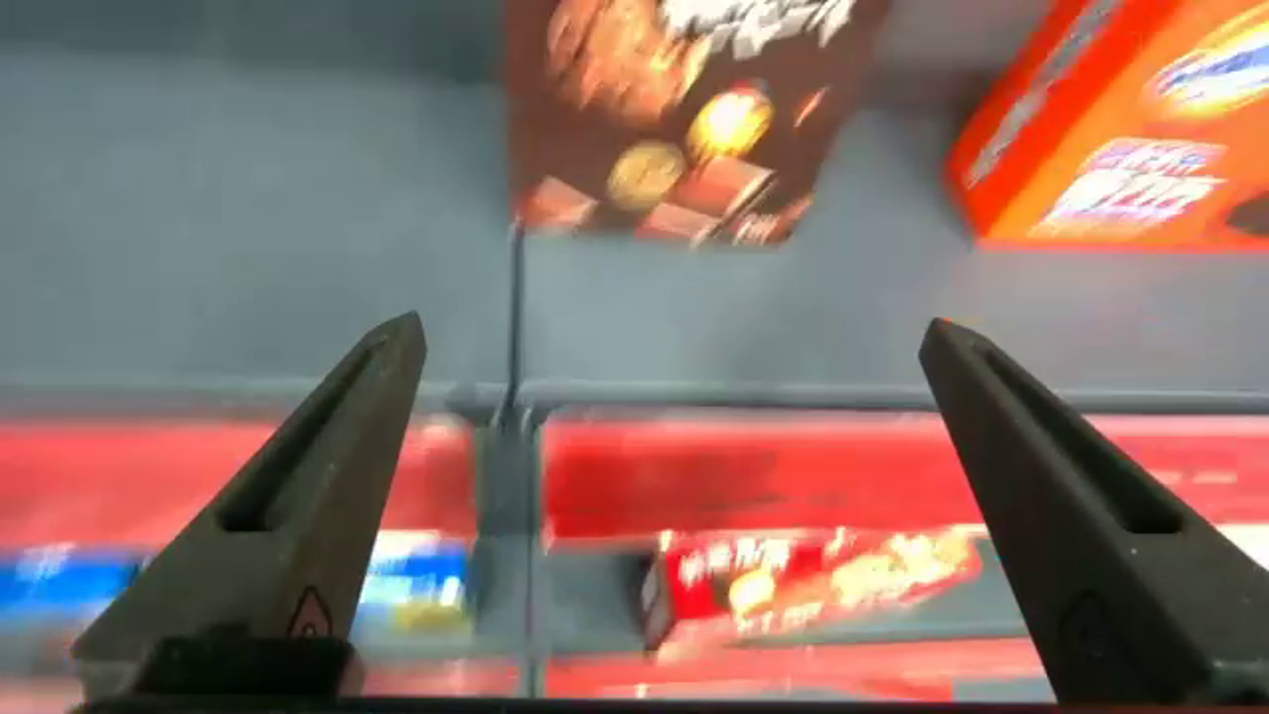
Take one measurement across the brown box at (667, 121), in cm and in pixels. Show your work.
Real size ≈ 9.1 cm
Edges: (510, 121), (841, 121)
Size in the image = 841 - 510 = 331 px
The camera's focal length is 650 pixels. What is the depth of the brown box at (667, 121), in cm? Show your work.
Depth = focal length · real size / size in the image = 650 · 9.1 / 331 = 17.9 cm
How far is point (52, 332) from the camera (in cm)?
17.2
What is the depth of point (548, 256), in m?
0.207
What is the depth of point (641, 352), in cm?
19.4
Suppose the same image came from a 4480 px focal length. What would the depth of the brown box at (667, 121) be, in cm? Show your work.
Depth = focal length · real size / size in the image = 4480 · 9.1 / 331 = 123.2 cm
